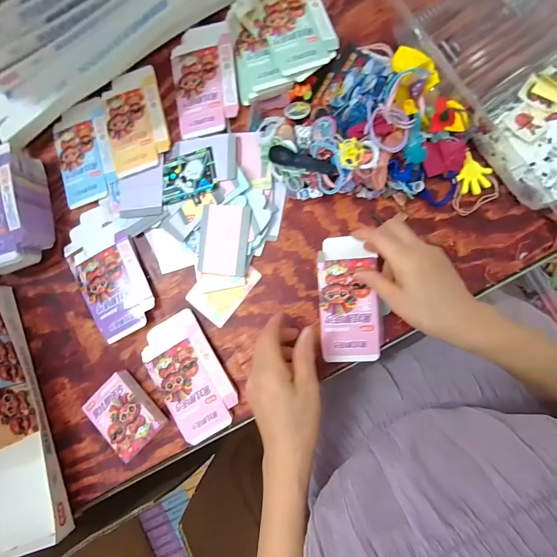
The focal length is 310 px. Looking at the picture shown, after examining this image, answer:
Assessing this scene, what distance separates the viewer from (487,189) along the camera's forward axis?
0.37 meters

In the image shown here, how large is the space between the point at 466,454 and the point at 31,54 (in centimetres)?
61.7

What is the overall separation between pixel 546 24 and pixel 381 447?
52.1cm

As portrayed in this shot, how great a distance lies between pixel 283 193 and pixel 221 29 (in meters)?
0.24

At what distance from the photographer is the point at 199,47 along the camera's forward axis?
42.8 cm

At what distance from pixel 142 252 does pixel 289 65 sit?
0.999ft

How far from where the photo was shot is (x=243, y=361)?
0.40 metres

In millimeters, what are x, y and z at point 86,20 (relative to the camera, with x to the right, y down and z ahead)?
(-243, -328, 399)

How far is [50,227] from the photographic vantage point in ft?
1.45

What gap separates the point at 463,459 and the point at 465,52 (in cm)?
45.4

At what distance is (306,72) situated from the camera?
1.288 ft

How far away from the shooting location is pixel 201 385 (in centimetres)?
39.7

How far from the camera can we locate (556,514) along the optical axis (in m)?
0.16

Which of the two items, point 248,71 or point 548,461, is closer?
point 548,461

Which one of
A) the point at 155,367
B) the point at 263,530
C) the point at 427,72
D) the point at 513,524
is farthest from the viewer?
the point at 155,367

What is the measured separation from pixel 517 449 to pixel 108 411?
420 mm

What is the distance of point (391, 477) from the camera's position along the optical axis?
0.21 metres

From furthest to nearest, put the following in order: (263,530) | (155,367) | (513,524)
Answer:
1. (155,367)
2. (263,530)
3. (513,524)

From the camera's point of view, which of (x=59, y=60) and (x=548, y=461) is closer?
(x=548, y=461)

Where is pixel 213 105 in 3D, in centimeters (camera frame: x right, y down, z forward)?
(-8.8, -23.3, 42.4)

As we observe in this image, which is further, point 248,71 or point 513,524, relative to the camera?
point 248,71

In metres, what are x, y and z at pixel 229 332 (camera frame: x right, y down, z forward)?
(-0.064, 0.071, 0.411)

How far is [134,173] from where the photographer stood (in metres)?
0.43
